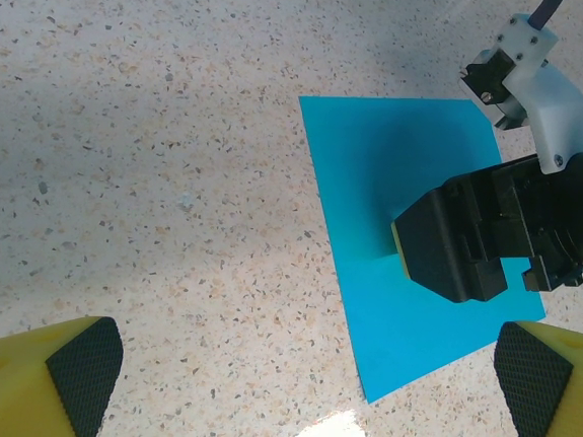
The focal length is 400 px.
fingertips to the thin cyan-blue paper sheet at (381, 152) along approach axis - 7.6 inches
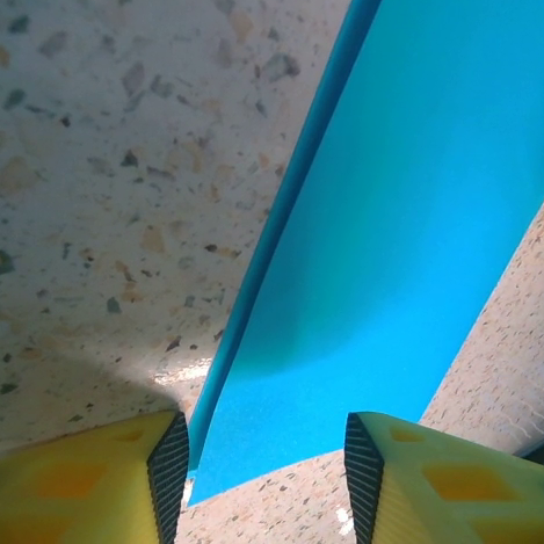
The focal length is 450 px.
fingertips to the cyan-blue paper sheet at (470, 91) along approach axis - 1.0 inches
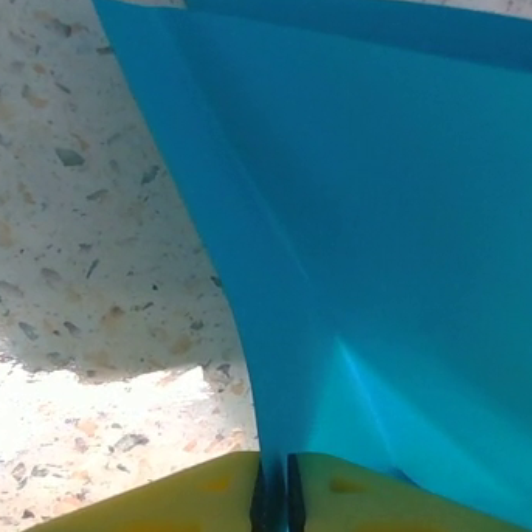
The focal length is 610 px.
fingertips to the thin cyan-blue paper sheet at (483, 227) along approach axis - 1.1 inches
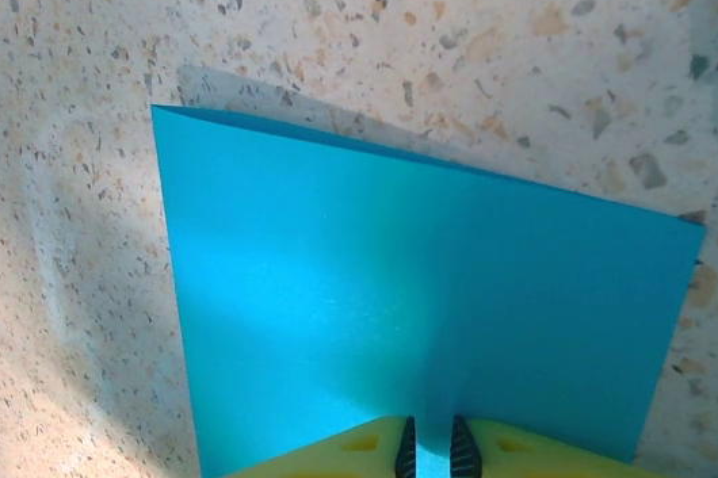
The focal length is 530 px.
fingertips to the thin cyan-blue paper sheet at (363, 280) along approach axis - 0.4 inches
